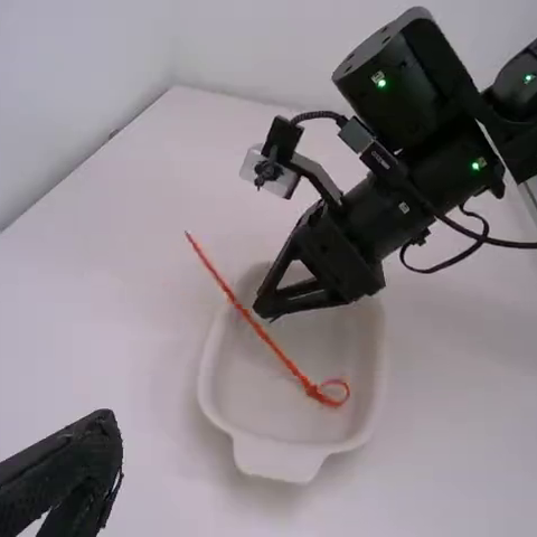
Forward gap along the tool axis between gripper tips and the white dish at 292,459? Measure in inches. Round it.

5 in

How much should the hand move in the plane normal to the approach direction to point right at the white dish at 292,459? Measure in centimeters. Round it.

Left by 3 cm / down by 17 cm

